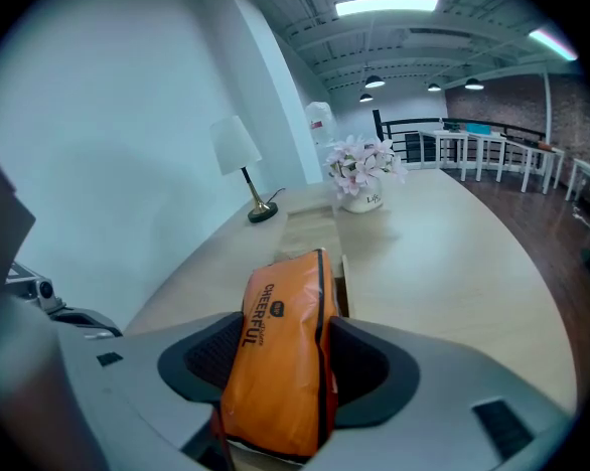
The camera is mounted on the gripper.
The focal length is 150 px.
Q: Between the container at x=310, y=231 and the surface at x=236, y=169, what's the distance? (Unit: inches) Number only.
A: 15.0
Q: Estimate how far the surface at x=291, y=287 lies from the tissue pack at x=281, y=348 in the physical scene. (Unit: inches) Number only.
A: 1.5
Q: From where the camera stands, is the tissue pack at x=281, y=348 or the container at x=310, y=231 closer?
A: tissue pack
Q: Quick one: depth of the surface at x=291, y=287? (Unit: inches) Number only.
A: 3.8
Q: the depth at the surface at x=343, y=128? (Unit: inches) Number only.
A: 171.4
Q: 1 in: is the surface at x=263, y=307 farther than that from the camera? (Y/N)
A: Y
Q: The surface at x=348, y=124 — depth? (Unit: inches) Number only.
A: 166.9
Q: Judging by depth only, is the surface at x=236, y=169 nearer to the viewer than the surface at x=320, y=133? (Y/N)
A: Y
